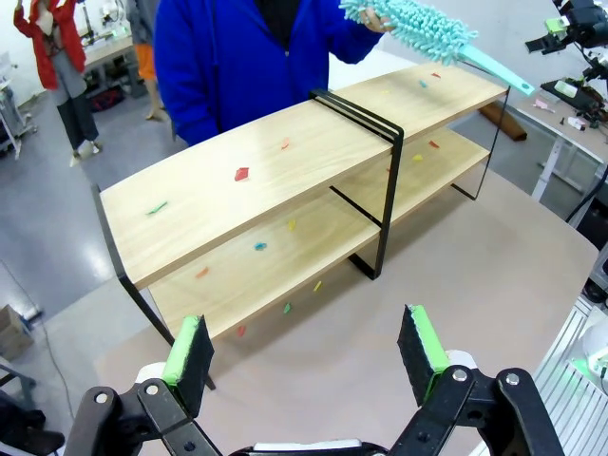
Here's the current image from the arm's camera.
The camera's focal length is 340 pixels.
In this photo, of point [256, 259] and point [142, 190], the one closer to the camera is point [142, 190].
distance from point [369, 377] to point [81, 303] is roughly one thousand five hundred ninety-four millimetres
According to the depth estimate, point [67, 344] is one thousand three hundred fifty-eight millimetres from the camera.
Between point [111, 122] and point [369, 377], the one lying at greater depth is point [111, 122].
